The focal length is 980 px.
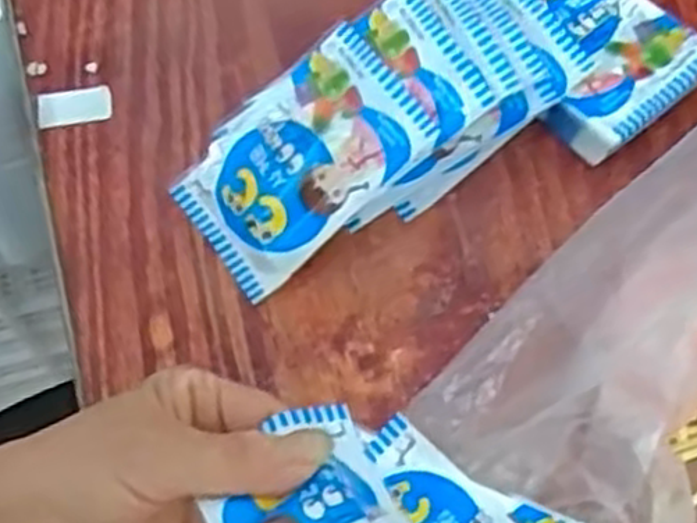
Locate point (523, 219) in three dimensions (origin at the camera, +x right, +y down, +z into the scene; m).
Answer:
(0.077, -0.018, 0.430)

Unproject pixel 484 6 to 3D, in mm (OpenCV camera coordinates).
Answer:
(59, -110, 429)

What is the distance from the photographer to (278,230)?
410 mm

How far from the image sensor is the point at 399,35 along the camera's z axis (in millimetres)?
409

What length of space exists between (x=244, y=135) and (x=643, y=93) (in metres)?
0.173

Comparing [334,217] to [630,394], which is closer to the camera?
[630,394]

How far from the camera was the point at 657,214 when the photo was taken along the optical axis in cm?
36.2

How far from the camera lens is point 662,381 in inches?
13.36

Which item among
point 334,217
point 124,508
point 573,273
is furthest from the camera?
point 334,217

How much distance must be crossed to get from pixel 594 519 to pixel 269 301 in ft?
0.508

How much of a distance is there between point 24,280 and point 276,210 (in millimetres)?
378

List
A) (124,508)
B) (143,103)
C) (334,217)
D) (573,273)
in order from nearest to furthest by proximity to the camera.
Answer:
1. (124,508)
2. (573,273)
3. (334,217)
4. (143,103)

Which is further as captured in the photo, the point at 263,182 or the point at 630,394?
the point at 263,182

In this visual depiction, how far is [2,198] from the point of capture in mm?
551

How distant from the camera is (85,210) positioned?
1.406 feet

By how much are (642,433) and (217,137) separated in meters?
0.215

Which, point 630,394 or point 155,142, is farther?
point 155,142

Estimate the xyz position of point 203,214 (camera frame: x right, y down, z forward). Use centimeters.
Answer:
(-6.2, -2.0, 42.3)

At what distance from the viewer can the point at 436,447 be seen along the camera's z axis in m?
0.376

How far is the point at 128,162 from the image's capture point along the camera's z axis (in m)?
0.437

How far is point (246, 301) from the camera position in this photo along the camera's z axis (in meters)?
0.407

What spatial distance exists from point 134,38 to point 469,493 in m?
0.258

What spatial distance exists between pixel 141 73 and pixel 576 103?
196 millimetres
